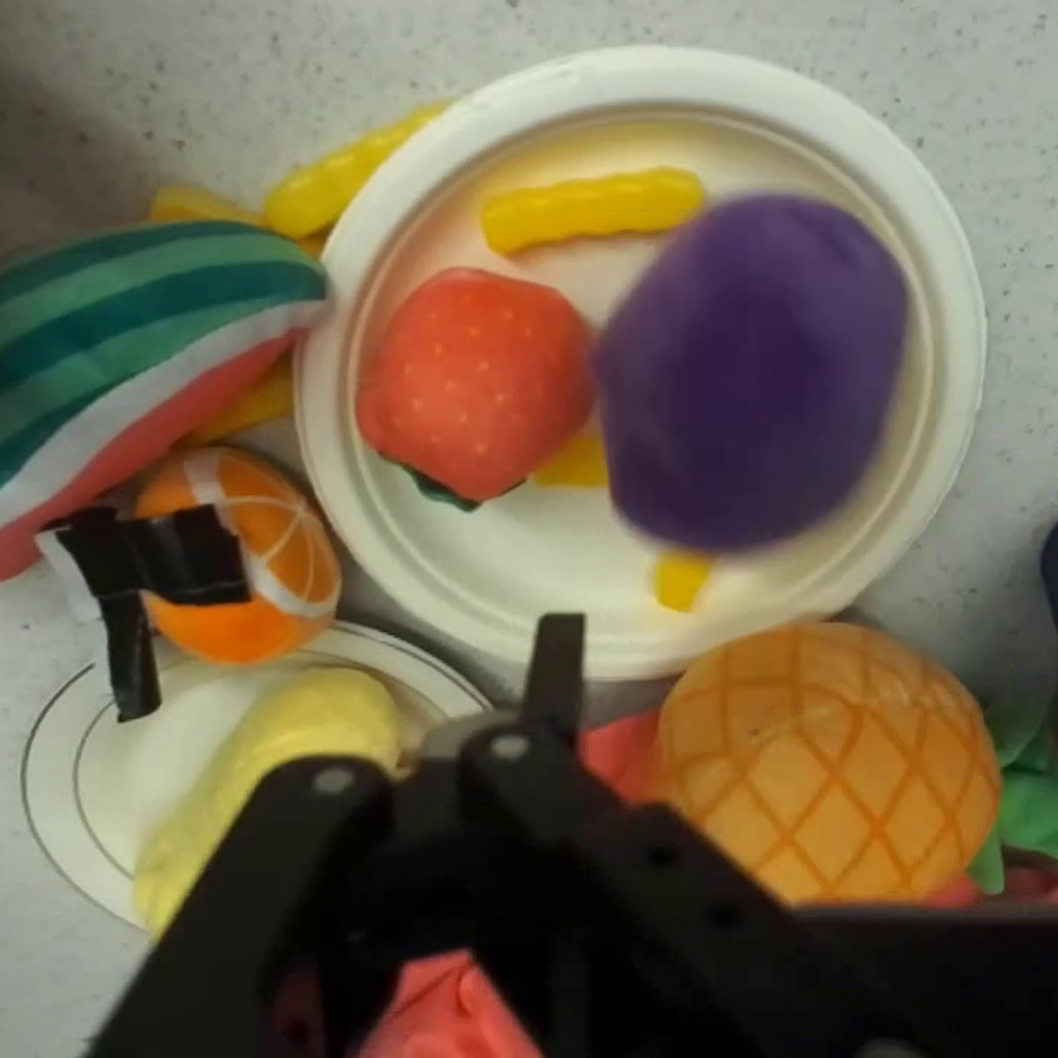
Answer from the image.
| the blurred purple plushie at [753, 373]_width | 77 millimetres |
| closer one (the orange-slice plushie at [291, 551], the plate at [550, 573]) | the orange-slice plushie |
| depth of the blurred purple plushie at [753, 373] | 249 millimetres |
